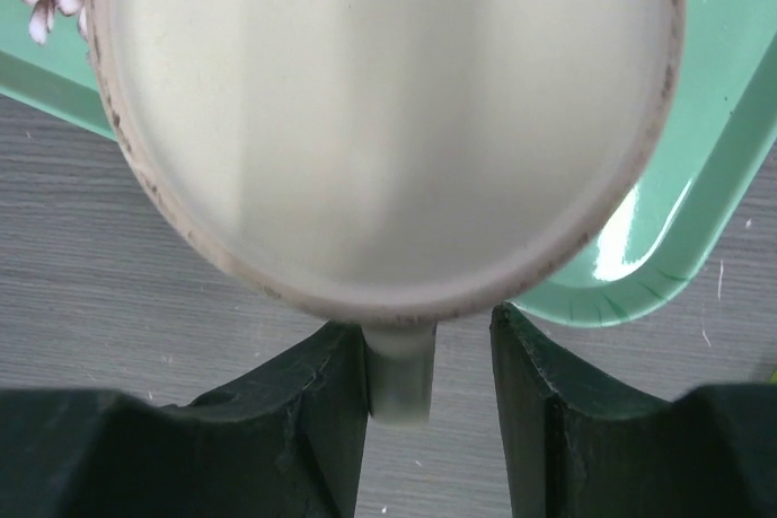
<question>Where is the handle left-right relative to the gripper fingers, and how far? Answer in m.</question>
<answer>left: 0.007 m</answer>
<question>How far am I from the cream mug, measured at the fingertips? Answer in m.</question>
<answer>roughly 0.077 m</answer>
